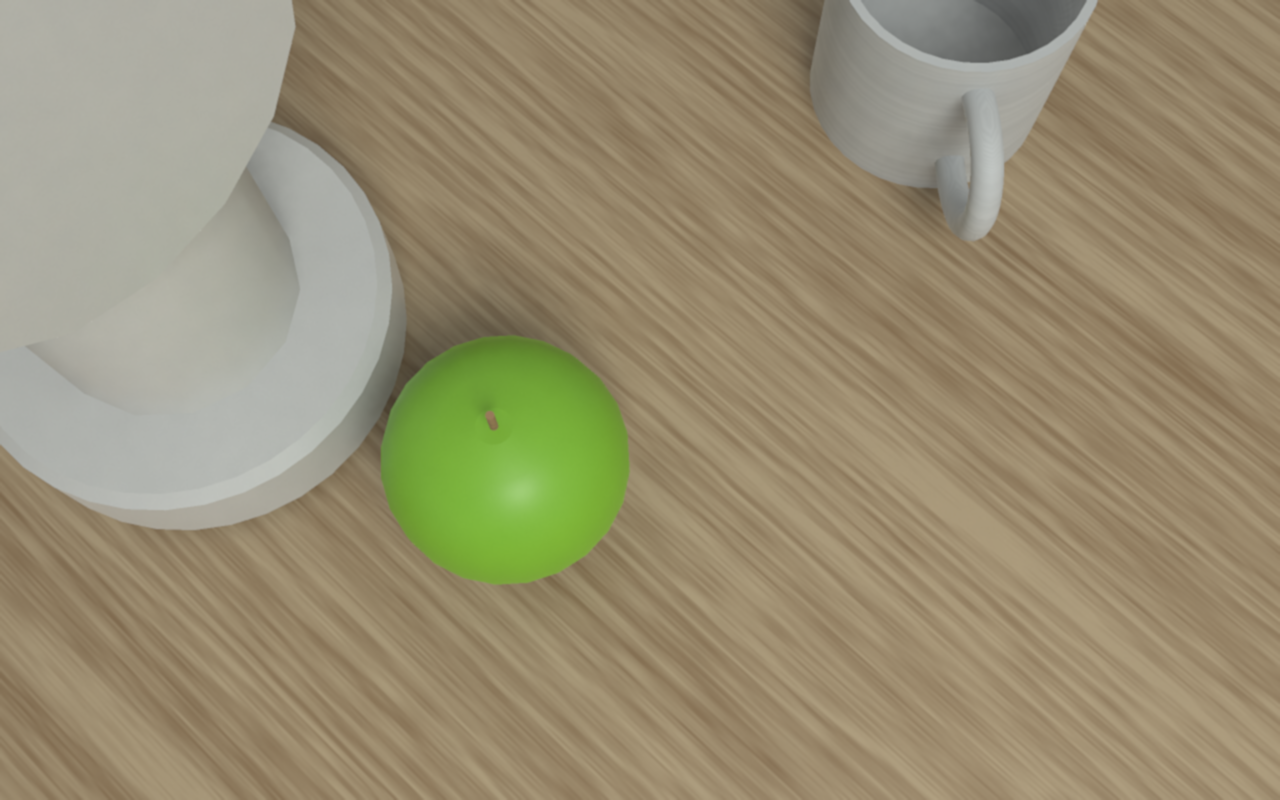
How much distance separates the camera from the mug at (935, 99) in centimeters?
42.5 cm
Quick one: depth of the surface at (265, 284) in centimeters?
40.0 cm
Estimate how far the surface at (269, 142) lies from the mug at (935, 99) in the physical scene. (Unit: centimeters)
21.3 cm
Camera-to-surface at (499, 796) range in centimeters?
41.7 cm
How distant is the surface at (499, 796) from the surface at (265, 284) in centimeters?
16.8 cm
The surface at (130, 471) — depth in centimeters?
41.4 cm
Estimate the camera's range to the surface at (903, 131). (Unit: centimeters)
44.8 cm
